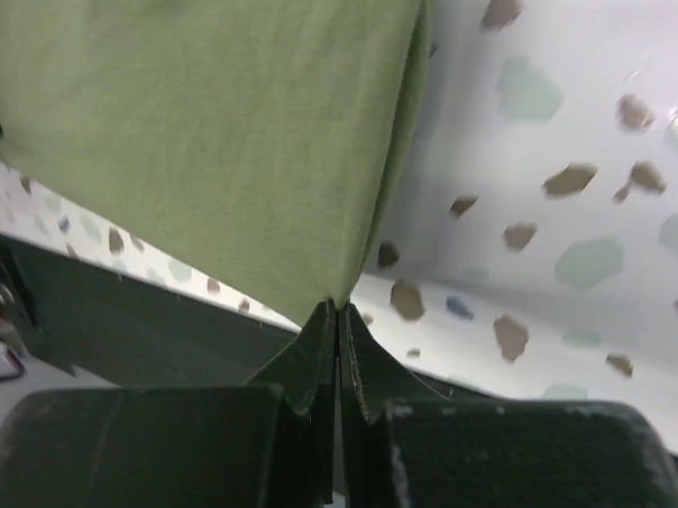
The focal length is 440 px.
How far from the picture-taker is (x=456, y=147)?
0.139 metres

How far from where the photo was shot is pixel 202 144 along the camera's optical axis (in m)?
0.166

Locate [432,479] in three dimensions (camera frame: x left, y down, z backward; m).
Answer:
(-0.006, 0.015, -0.029)

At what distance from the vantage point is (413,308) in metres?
0.176

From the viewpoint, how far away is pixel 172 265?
0.239 m

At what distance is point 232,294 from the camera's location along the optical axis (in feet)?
0.743

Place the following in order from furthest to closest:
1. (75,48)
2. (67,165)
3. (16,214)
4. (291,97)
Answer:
(16,214) > (67,165) > (75,48) > (291,97)

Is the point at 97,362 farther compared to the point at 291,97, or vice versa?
the point at 97,362

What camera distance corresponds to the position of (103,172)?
19.6cm

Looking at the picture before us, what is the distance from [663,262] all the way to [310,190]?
0.111 m

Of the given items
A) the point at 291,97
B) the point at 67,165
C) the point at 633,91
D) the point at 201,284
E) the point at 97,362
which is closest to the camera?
the point at 633,91

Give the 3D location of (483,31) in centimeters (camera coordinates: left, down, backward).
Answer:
(-3.9, -6.1, -12.1)

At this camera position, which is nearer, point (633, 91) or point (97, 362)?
point (633, 91)

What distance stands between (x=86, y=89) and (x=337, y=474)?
0.178 metres

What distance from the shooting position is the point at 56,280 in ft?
1.012

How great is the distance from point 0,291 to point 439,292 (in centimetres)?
35.4

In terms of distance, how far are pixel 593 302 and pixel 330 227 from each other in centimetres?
9.0

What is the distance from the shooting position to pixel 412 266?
0.167 meters

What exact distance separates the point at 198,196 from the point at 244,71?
0.053 m

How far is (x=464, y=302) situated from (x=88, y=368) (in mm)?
321

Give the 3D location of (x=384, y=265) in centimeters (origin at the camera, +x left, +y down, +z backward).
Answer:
(-1.8, 0.4, -17.3)

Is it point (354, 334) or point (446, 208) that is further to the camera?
point (446, 208)

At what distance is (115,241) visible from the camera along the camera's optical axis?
0.835 ft
